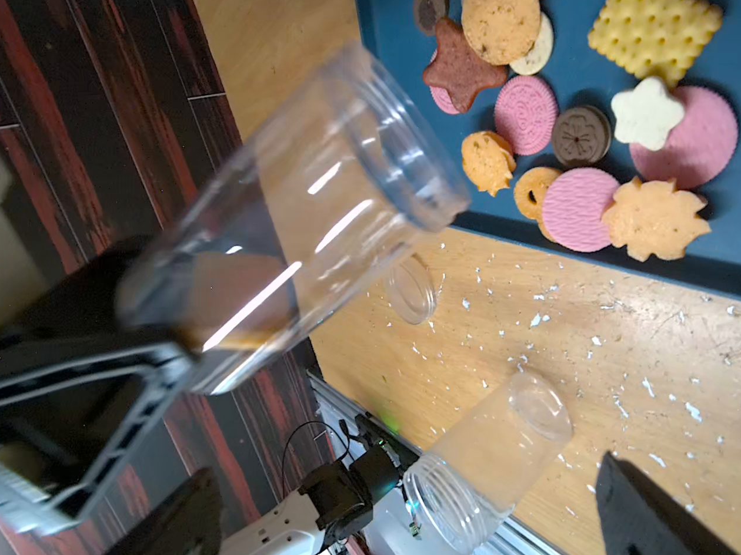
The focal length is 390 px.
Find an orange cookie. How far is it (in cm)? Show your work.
Pixel: (498, 3)
Endpoints: (461, 16), (540, 16)
Span in pixels = 540 − 461 = 79 px
Physical span ≈ 4.3 cm
Depth = focal length × physical span / span in pixels = 390 × 4.3 / 79 = 21.2 cm
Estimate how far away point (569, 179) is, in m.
0.213
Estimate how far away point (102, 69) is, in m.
0.615
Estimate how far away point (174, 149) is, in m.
0.681
